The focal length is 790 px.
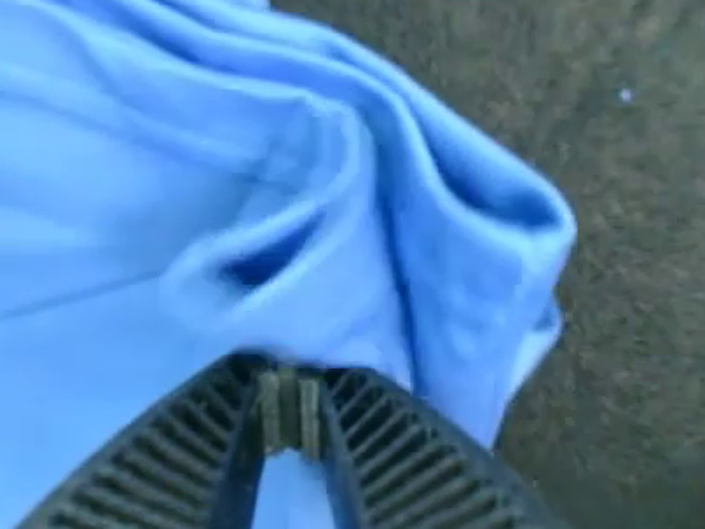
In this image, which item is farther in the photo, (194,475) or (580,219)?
(580,219)

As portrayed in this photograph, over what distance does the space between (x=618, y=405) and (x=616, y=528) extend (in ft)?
0.083

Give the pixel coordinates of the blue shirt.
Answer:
[86, 187]

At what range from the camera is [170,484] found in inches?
3.72

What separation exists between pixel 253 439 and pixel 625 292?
8.0cm

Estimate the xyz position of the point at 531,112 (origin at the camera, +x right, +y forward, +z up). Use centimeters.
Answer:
(3.5, 15.4, 3.0)

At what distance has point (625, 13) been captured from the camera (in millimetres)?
148

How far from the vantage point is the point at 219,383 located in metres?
0.121

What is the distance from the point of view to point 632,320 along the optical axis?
154 mm

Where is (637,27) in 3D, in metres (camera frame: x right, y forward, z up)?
(0.054, 0.148, 0.045)

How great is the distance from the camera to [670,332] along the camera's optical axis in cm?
15.3

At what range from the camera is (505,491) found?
9.3 cm

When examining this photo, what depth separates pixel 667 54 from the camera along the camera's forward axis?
14.7 centimetres

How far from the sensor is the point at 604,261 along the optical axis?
0.154 meters

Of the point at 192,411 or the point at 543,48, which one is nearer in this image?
the point at 192,411
